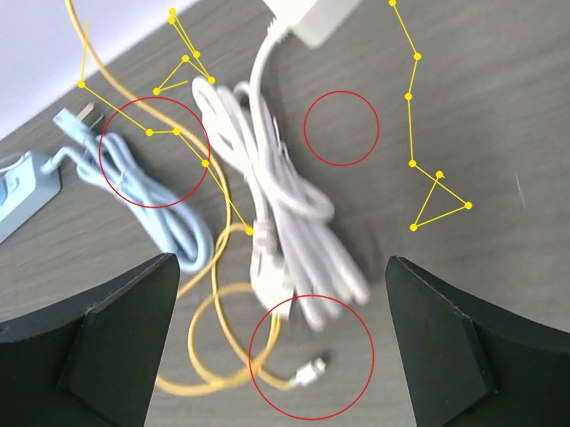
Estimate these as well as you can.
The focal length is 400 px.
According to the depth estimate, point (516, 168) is 188 mm from the camera.
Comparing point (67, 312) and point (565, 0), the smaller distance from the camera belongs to point (67, 312).
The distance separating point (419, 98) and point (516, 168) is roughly 62 mm.
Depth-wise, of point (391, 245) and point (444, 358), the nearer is point (444, 358).
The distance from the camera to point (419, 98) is 215 mm.
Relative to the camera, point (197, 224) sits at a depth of 271 mm.
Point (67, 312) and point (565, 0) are 236 mm apart.
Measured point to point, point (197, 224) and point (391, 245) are 131 mm apart.
